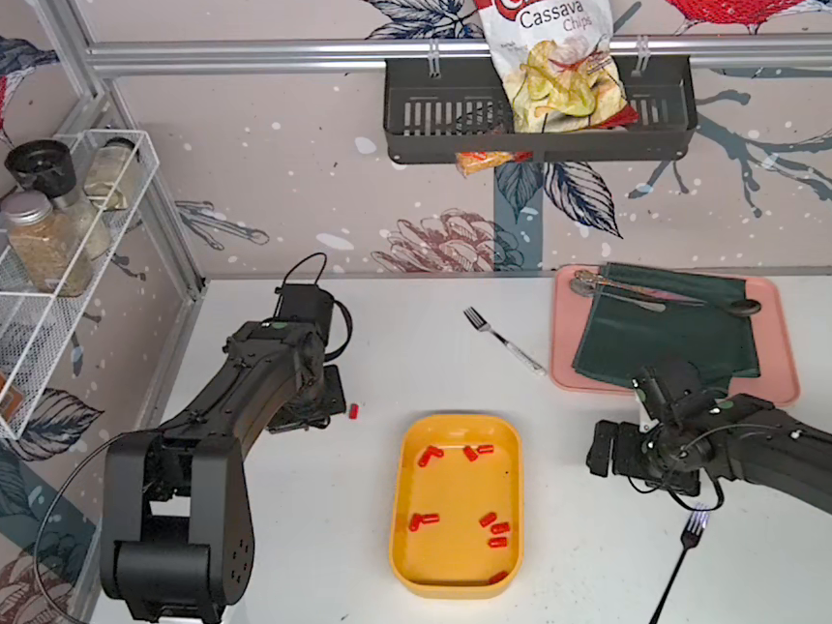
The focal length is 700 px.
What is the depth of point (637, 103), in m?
0.962
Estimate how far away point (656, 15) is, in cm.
95.1
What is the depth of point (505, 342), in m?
1.132
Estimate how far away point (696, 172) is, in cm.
115.0
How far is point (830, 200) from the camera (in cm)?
120.0
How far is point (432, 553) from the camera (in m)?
0.914
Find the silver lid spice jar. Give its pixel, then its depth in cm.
(41, 235), 72.2 cm
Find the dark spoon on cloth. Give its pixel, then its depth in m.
(590, 282), 1.207 m
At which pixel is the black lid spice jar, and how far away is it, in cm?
(45, 164), 74.8 cm
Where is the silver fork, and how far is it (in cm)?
(537, 367), 110.1 cm
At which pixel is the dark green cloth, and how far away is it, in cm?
(622, 340), 114.9 cm
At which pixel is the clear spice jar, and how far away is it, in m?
(112, 165), 0.877 m
